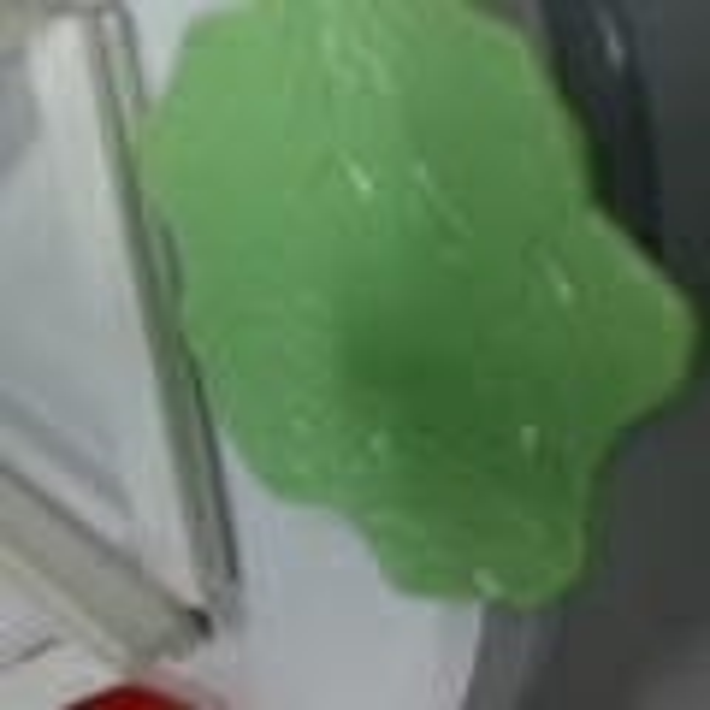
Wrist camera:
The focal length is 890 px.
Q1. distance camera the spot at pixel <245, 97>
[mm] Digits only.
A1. 102

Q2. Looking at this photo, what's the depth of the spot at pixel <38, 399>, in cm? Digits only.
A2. 15.2

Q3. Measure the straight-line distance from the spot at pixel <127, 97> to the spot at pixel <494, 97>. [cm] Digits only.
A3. 5.9

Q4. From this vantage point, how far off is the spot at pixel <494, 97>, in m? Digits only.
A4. 0.080

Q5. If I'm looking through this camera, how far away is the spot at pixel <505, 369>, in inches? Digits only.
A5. 3.6

